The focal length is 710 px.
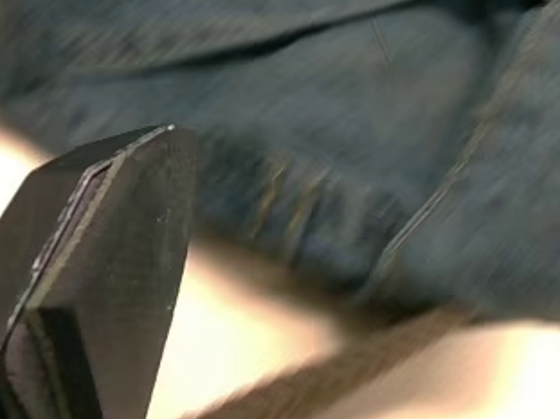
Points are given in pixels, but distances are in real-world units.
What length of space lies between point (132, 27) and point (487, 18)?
9.9 cm

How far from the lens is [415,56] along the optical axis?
0.185m

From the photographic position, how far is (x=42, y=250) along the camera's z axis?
0.220 feet

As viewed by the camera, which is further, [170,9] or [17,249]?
[170,9]

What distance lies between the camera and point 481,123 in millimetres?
168

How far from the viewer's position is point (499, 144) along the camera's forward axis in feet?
0.524

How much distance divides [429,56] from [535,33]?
30 millimetres

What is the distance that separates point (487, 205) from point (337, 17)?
68 millimetres

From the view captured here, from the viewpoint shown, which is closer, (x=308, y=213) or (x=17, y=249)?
(x=17, y=249)

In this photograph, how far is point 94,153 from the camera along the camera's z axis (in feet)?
0.274

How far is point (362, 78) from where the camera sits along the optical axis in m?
0.176

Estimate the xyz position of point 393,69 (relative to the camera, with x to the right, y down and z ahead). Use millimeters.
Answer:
(29, -36, 180)

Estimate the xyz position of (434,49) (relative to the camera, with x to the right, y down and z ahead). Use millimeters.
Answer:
(42, -44, 188)

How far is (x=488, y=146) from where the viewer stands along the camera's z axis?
160mm

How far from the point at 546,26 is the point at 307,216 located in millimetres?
90

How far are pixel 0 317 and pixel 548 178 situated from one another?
11.9cm

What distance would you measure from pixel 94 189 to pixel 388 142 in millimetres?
104

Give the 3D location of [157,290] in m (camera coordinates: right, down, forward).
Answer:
(-0.014, 0.009, 0.088)

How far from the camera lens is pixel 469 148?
6.40 inches

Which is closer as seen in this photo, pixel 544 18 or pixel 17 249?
pixel 17 249

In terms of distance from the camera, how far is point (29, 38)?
160 millimetres
